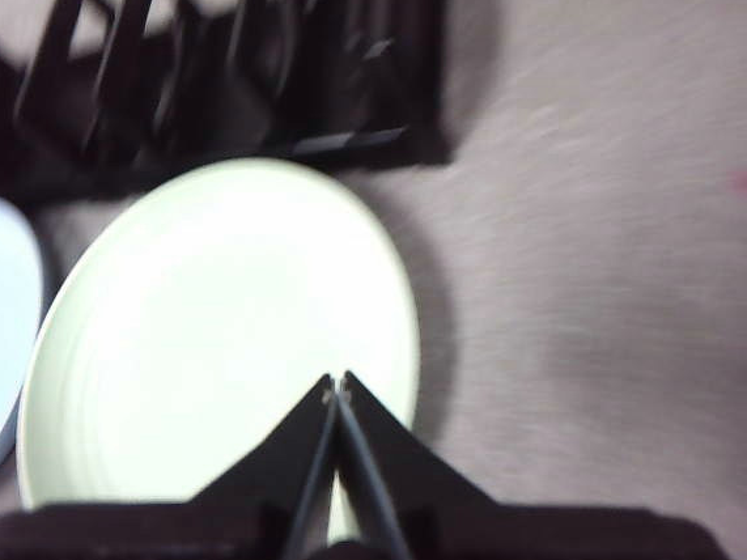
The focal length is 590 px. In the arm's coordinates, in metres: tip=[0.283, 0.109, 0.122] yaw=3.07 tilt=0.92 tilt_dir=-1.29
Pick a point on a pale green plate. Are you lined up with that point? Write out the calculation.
Pale green plate: pixel (247, 281)
Spot straight below the gripper: (465, 486)
Gap right in the picture ≈ -0.100 m
Gap up in the picture ≈ 0.100 m
Picture right, in the arm's axes = (cos(yaw), sin(yaw)) = (cos(3.07), sin(3.07)) = (-0.997, 0.072)
Picture up, in the arm's axes = (-sin(yaw), cos(yaw)) = (-0.072, -0.997)
Move = gap right × picture right + gap up × picture up = -0.100 × (-0.997, 0.072) + 0.100 × (-0.072, -0.997) = (0.093, -0.107) m
New position = tip + move = (0.283, 0.109) + (0.093, -0.107) = (0.376, 0.002) m
Distance to move = √(0.093² + (-0.107)²) = 0.142 m
Lined up (within 0.02 m)? 0.142 ≥ 0.02, so no
